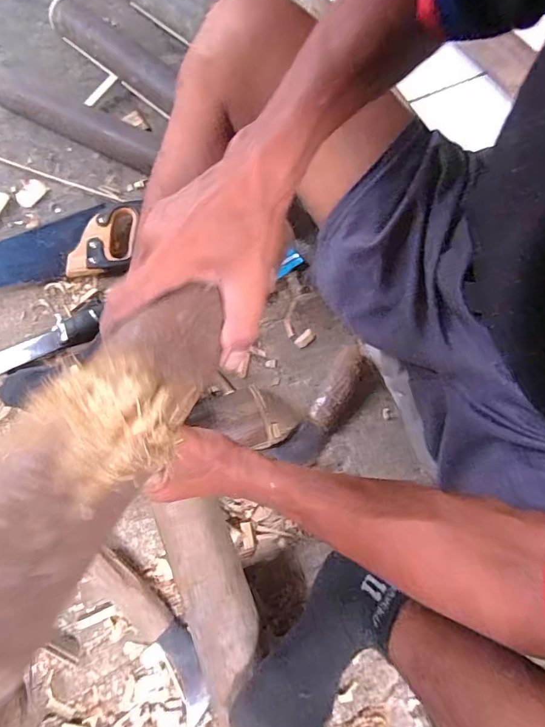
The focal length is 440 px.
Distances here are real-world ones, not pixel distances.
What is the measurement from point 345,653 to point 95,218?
661 mm

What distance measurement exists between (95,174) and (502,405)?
0.698 meters

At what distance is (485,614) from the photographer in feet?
0.986

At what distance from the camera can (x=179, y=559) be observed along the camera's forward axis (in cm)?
48.8

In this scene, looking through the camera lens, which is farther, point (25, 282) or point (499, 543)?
point (25, 282)

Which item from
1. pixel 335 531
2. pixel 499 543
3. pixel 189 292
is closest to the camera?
pixel 189 292

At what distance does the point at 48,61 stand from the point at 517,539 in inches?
40.18

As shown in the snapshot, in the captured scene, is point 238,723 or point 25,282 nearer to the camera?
point 238,723

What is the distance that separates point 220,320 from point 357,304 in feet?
0.906

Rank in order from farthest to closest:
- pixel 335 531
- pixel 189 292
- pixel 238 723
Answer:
pixel 238 723 → pixel 335 531 → pixel 189 292

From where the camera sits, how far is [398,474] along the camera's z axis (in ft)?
2.108

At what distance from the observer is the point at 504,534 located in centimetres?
31.5

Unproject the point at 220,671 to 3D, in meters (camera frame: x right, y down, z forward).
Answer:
(-0.060, 0.313, 0.468)

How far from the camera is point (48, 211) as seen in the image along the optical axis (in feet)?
2.275

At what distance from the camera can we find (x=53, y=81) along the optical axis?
0.741 meters

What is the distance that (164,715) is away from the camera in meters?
0.523

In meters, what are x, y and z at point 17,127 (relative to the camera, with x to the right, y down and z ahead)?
(-0.465, -0.426, 0.721)

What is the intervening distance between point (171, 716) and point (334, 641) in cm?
22.1

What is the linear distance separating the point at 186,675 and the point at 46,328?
50.1cm

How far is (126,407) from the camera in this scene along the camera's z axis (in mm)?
225

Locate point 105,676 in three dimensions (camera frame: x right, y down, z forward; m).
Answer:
(-0.208, 0.374, 0.532)

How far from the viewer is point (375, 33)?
0.297 metres

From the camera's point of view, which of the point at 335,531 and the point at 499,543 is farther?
the point at 335,531
